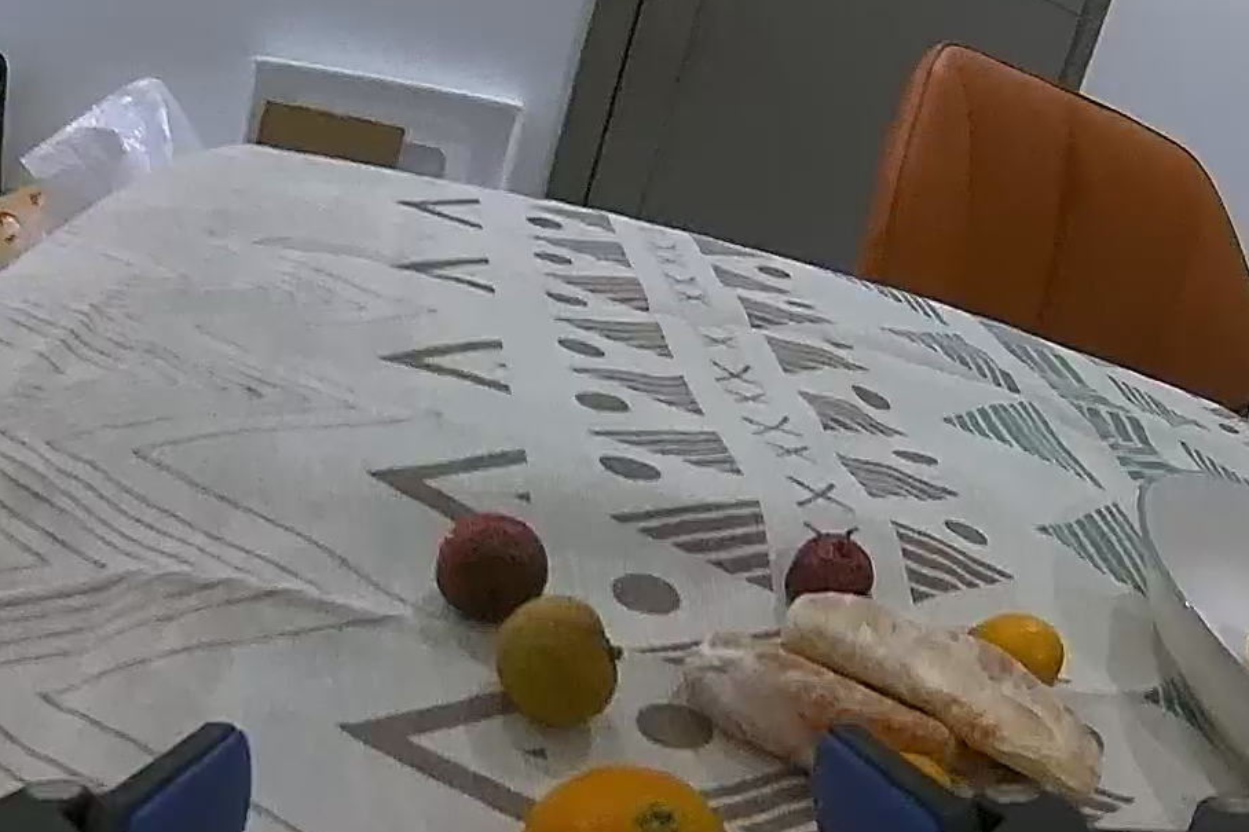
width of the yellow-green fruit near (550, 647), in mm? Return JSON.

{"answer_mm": 25}

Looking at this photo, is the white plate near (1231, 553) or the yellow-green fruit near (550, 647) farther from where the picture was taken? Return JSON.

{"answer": "white plate"}

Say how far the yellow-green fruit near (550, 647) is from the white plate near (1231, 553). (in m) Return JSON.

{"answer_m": 0.31}

